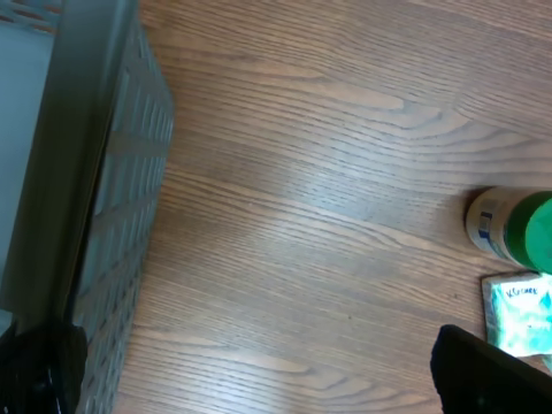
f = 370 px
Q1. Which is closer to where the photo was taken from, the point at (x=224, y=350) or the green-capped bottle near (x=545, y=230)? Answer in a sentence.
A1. Of the green-capped bottle near (x=545, y=230) and the point at (x=224, y=350), the one nearer the lens is the green-capped bottle near (x=545, y=230).

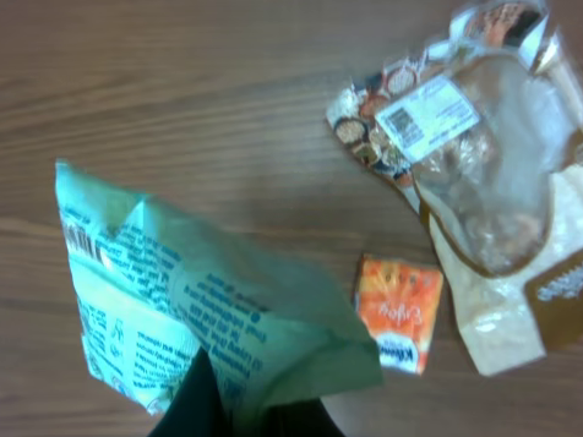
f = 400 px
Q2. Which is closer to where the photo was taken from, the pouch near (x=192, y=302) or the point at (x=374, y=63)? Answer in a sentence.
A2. Of the point at (x=374, y=63) and the pouch near (x=192, y=302), the one nearer the lens is the pouch near (x=192, y=302).

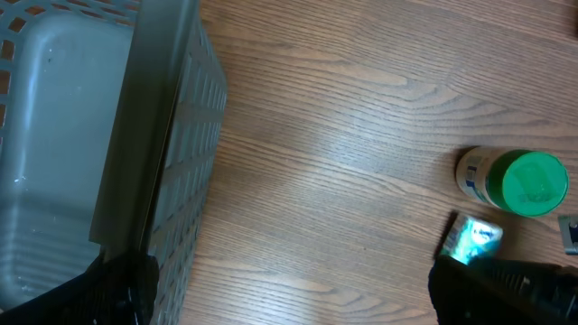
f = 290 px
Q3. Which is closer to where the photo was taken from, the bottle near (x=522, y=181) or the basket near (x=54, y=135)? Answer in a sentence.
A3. Of the basket near (x=54, y=135) and the bottle near (x=522, y=181), the one nearer the lens is the bottle.

